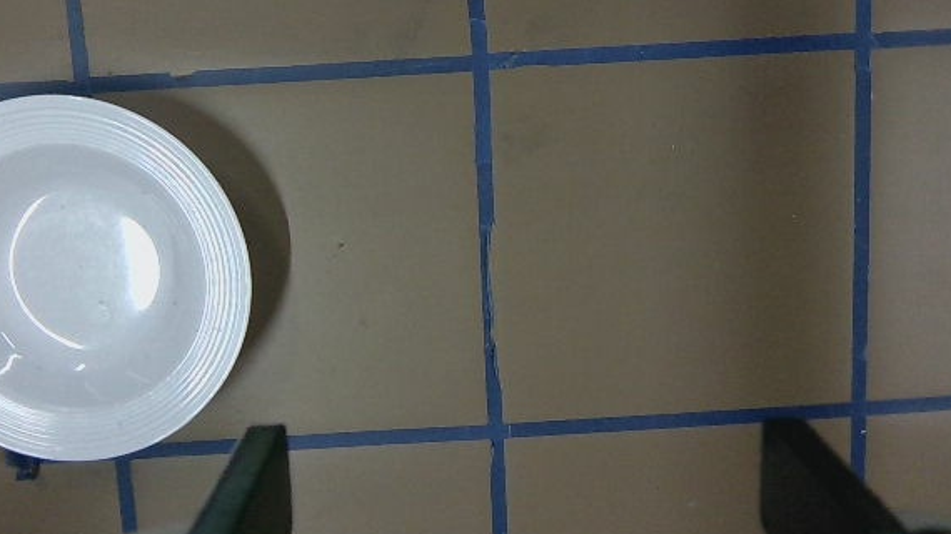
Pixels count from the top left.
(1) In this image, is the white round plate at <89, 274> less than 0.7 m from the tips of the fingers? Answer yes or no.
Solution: Yes
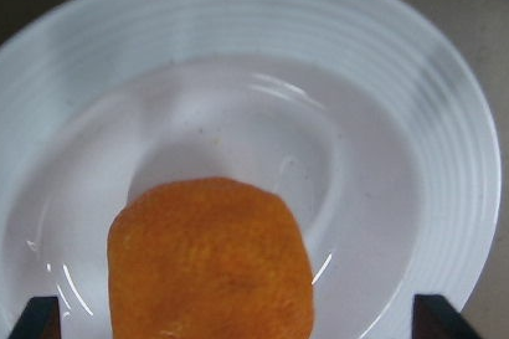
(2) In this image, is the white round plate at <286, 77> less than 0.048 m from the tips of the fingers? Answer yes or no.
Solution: No
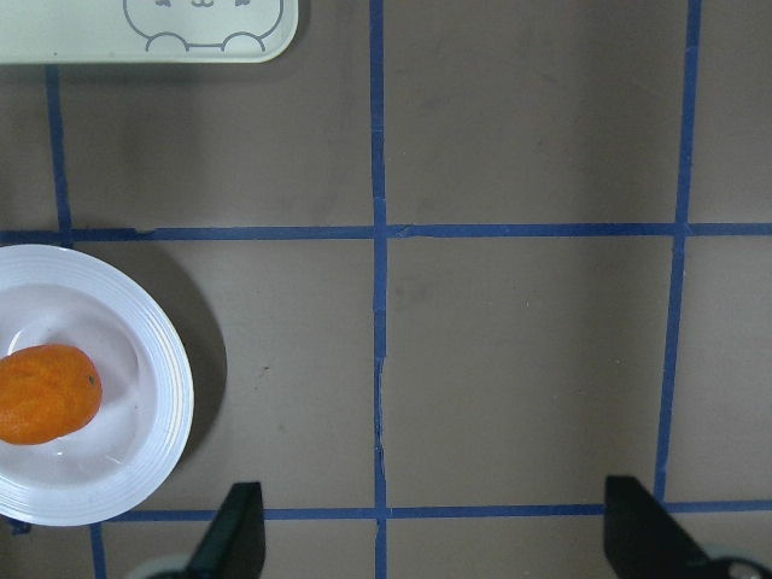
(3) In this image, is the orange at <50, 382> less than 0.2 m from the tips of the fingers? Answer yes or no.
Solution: No
